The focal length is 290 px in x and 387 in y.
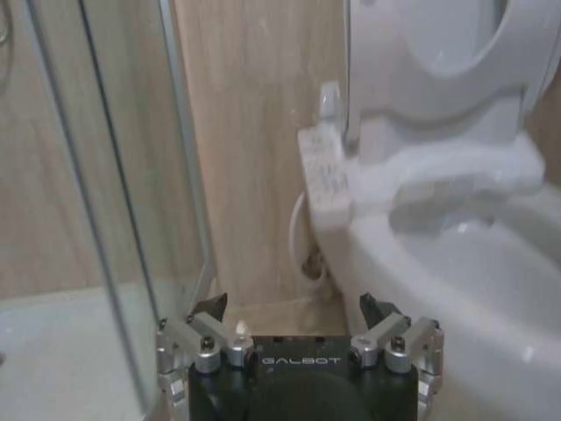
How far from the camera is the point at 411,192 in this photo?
56.9 cm

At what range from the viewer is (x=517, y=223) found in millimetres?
551

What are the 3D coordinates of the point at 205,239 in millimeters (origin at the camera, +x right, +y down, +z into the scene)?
(-248, 67, 922)

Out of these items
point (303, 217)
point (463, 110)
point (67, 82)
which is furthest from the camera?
point (303, 217)

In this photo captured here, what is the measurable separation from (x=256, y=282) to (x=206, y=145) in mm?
379

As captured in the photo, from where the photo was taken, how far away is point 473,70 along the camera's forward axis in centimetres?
52.2

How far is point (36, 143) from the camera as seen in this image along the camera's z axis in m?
0.845

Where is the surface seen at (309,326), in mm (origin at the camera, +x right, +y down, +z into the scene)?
(95, 291, 957)

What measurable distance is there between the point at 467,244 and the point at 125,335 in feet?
2.257

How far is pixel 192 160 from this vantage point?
2.814ft

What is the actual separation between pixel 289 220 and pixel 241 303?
0.274 m

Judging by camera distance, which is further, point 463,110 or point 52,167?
point 52,167

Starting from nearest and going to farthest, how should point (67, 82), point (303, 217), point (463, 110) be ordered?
point (67, 82) → point (463, 110) → point (303, 217)

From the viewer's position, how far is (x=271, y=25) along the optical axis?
2.660 ft

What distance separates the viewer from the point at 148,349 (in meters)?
0.551

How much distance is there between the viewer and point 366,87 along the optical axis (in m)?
0.534

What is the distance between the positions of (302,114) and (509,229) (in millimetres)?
561

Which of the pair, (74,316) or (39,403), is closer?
(39,403)

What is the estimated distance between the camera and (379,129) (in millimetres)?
562

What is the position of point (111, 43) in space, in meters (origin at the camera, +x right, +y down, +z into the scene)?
(-0.300, -0.224, 0.499)

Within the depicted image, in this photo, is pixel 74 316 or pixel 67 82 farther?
pixel 74 316

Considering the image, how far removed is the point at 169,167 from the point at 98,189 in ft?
1.016

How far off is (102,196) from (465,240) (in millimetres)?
707
